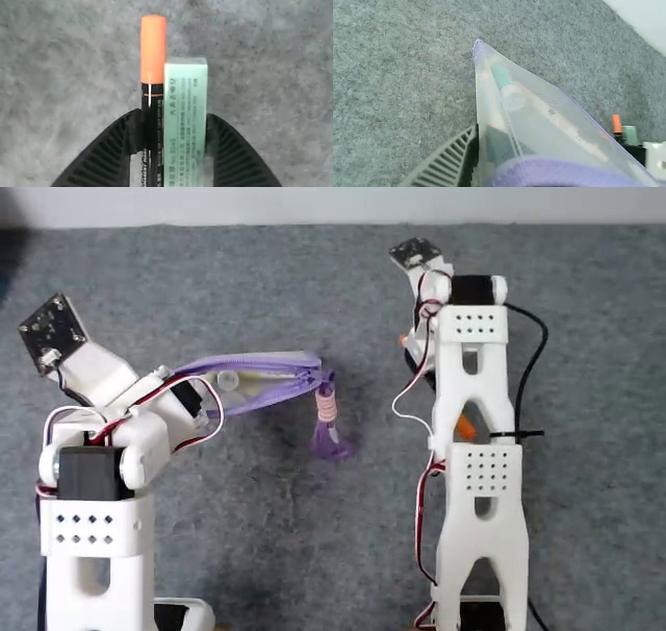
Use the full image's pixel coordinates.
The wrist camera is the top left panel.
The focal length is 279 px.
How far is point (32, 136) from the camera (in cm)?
16.1
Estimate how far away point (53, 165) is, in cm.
16.7
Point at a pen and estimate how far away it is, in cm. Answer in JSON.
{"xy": [153, 44], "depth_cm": 11.3}
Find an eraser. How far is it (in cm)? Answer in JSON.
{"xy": [186, 112], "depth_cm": 11.4}
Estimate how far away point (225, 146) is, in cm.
10.6
